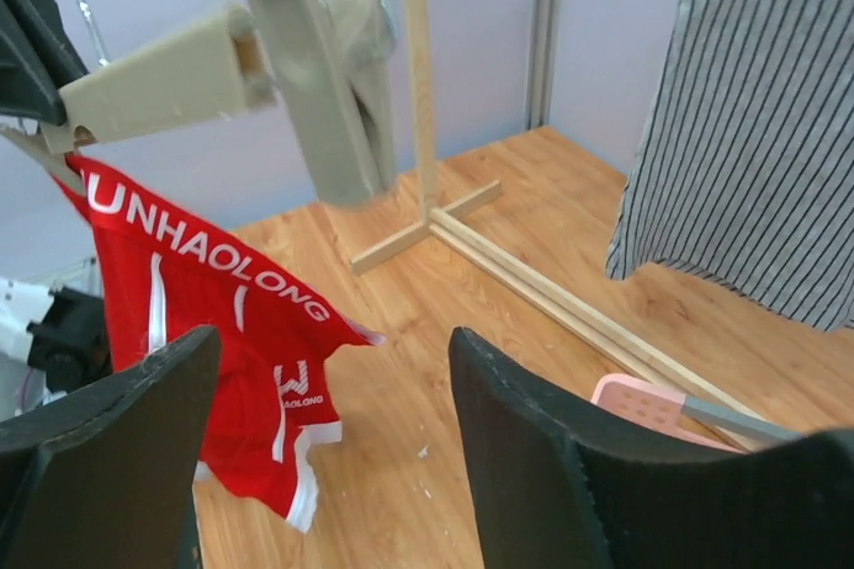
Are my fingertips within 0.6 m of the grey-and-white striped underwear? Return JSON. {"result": true}
